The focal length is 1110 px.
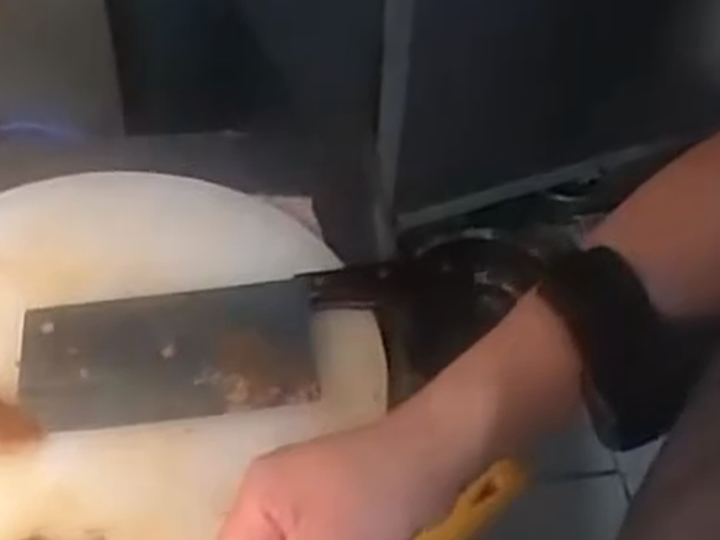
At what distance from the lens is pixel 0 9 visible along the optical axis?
4.040ft

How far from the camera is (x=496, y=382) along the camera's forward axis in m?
0.470

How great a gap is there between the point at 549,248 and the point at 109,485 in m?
1.062

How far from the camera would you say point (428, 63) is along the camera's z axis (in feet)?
3.751

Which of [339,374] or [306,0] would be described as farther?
[306,0]

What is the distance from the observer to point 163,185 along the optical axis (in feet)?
2.709

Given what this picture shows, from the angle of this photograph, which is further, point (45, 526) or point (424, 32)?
point (424, 32)

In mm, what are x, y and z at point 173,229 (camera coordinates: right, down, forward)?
(-133, -29, 796)

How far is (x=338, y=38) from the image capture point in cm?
165.3

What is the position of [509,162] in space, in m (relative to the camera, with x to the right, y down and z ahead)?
(0.156, -0.111, 1.167)

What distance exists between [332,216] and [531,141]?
0.271 meters

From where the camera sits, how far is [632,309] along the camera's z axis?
0.476 meters

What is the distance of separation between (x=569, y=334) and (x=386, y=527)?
11.2cm

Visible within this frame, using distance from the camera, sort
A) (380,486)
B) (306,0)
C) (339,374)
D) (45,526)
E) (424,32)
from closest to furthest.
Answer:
(380,486) → (45,526) → (339,374) → (424,32) → (306,0)

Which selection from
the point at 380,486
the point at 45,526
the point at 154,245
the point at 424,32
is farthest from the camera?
the point at 424,32

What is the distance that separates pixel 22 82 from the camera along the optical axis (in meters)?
1.280

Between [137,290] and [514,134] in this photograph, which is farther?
[514,134]

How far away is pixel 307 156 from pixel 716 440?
3.353ft

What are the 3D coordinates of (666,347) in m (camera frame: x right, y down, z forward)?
(0.127, 0.032, 0.464)

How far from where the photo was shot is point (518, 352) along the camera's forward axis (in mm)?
475

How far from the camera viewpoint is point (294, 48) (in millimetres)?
1616

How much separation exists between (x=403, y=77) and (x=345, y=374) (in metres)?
0.498

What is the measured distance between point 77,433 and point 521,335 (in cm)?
32.7
